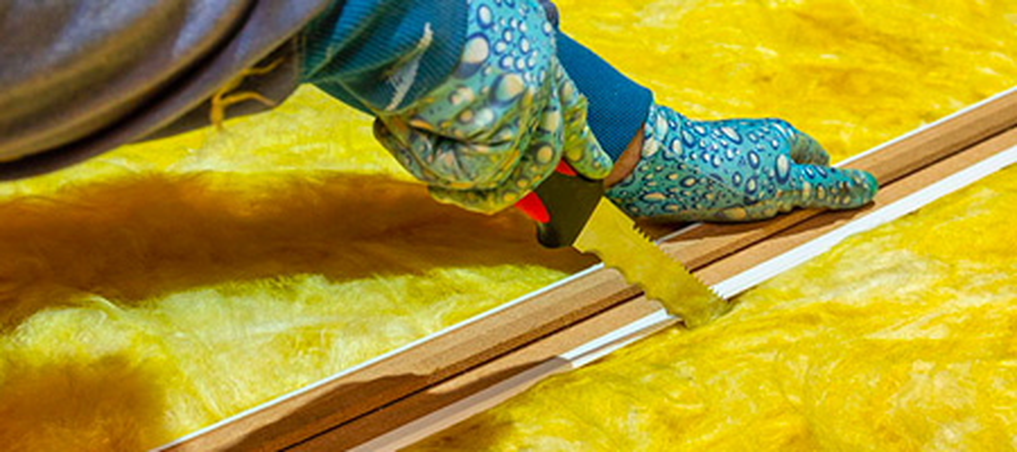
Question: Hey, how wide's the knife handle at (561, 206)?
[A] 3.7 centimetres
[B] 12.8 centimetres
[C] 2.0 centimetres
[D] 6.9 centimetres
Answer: A

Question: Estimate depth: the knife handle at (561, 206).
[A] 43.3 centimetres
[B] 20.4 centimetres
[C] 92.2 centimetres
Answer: C

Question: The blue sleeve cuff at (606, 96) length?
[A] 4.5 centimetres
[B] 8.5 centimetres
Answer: B

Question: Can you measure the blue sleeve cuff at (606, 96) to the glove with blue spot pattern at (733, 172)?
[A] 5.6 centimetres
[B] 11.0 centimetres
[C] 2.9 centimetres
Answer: B

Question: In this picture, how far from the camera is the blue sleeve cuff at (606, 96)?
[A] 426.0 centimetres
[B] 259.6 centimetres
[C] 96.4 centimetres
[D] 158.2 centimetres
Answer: C

